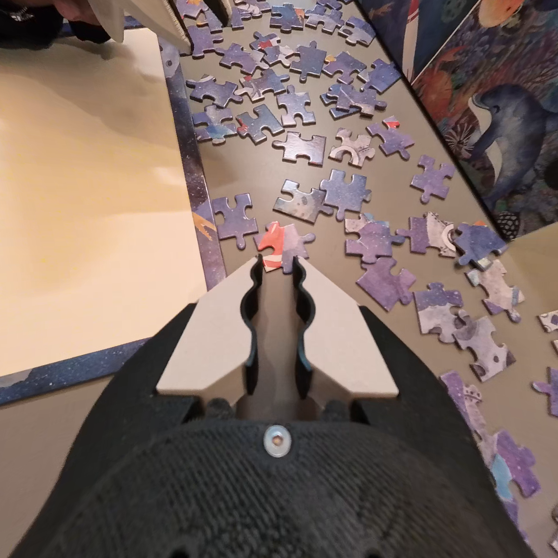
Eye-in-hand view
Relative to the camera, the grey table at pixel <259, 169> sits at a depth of 17.6 centimetres.
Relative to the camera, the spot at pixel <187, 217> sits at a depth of 16.2 centimetres.
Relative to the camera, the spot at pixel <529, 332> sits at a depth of 15.0 centimetres.
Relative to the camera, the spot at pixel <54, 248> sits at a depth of 15.2 centimetres.
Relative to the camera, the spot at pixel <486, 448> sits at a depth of 13.1 centimetres.
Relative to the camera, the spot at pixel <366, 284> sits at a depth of 15.4 centimetres.
